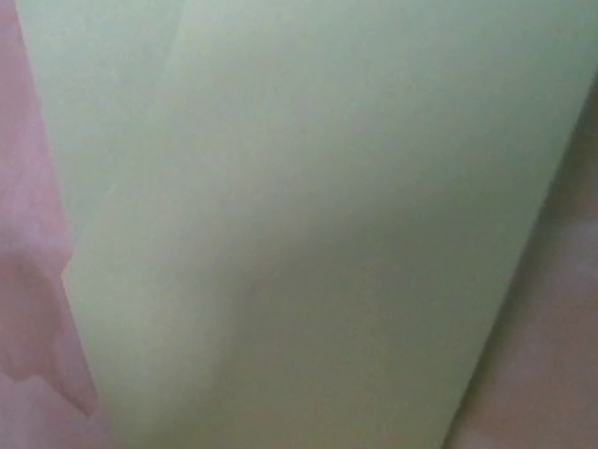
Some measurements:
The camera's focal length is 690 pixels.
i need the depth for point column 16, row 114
Approximately 10.4 centimeters.
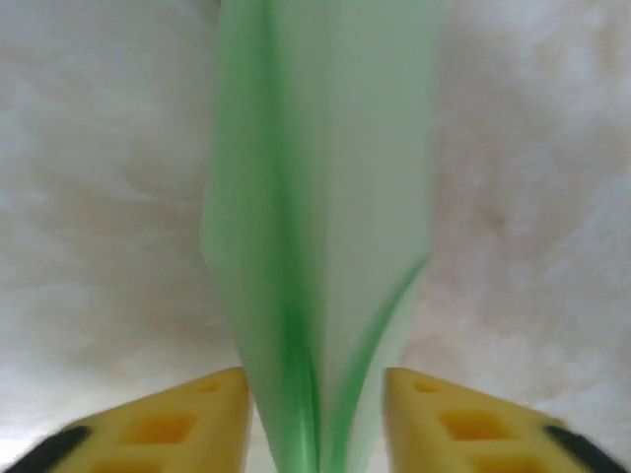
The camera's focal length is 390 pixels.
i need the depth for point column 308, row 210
Approximately 13.6 centimeters.
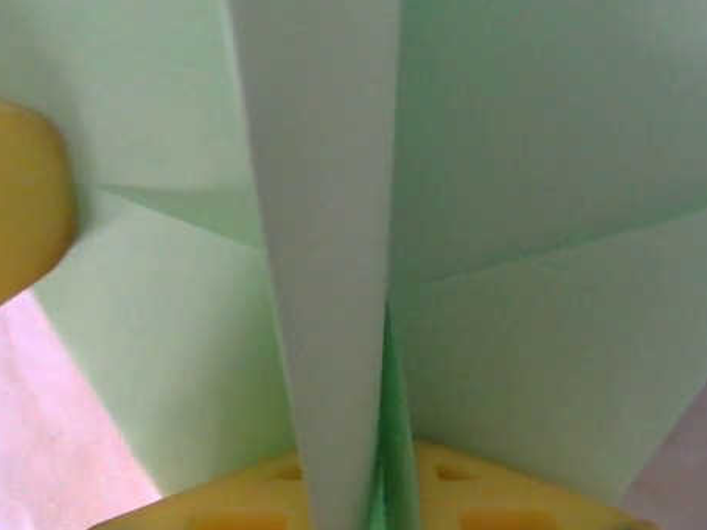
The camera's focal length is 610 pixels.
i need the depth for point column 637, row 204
Approximately 7.1 centimeters.
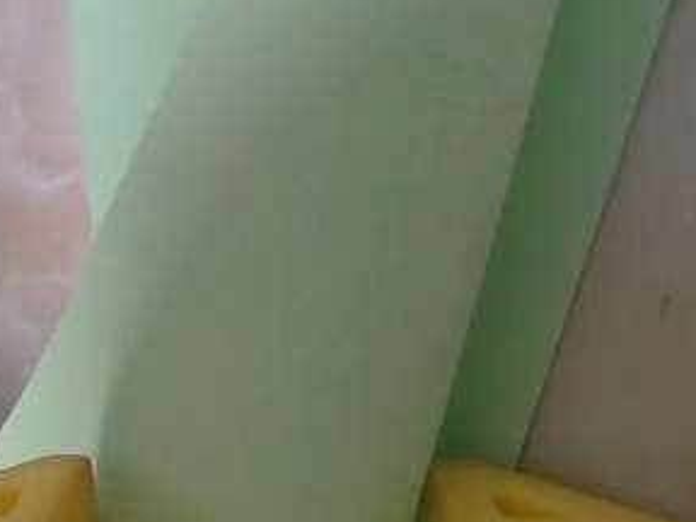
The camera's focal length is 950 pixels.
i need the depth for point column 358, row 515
Approximately 9.0 centimeters.
